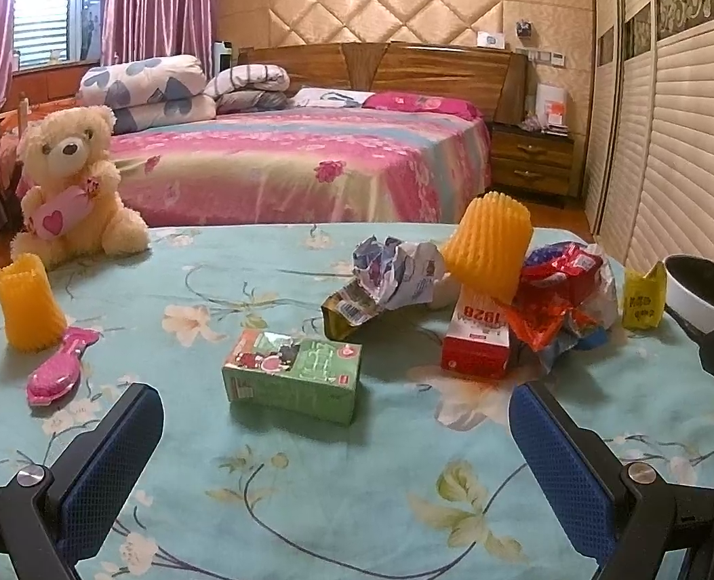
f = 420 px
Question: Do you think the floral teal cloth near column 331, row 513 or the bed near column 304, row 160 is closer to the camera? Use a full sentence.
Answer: The floral teal cloth near column 331, row 513 and the bed near column 304, row 160 differ in depth, and the closer of them is the floral teal cloth.

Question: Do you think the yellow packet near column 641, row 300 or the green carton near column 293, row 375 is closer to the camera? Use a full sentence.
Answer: The yellow packet near column 641, row 300 and the green carton near column 293, row 375 differ in depth, and the closer of them is the green carton.

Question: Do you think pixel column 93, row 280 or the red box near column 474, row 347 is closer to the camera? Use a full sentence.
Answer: Pixel column 93, row 280 and the red box near column 474, row 347 differ in depth, and the closer of them is the red box near column 474, row 347.

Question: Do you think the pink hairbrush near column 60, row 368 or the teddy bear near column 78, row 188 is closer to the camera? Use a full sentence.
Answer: The pink hairbrush near column 60, row 368 and the teddy bear near column 78, row 188 differ in depth, and the closer of them is the pink hairbrush.

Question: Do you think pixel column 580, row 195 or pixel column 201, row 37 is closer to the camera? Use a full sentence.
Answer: Pixel column 580, row 195 and pixel column 201, row 37 differ in depth, and the closer of them is pixel column 580, row 195.

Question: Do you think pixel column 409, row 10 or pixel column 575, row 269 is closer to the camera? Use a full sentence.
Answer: Pixel column 409, row 10 and pixel column 575, row 269 differ in depth, and the closer of them is pixel column 575, row 269.

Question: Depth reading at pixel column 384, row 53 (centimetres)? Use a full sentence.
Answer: The scene depth at pixel column 384, row 53 is 224.5cm.

